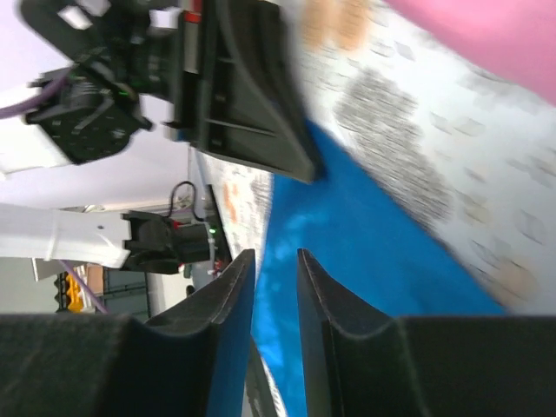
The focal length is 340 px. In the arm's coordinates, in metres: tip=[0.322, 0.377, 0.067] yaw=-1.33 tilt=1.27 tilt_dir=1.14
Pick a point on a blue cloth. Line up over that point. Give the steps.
Blue cloth: pixel (363, 239)
Where the gripper would land: (376, 242)
Offset right in the picture ≈ -0.011 m
Offset up in the picture ≈ -0.002 m
Picture right, in the arm's axes = (cos(yaw), sin(yaw)) = (cos(-1.33), sin(-1.33)) = (0.238, -0.971)
Picture up, in the arm's axes = (-sin(yaw), cos(yaw)) = (0.971, 0.238)
Move = offset right × picture right + offset up × picture up = -0.011 × (0.238, -0.971) + (-0.002) × (0.971, 0.238) = (-0.005, 0.010) m
Target = tip + move = (0.322, 0.377) + (-0.005, 0.010) = (0.317, 0.387) m
Length of the move = √((-0.005)² + 0.010²) = 0.011 m
Lined up before moving (within 0.02 m)? 0.011 < 0.02, so yes
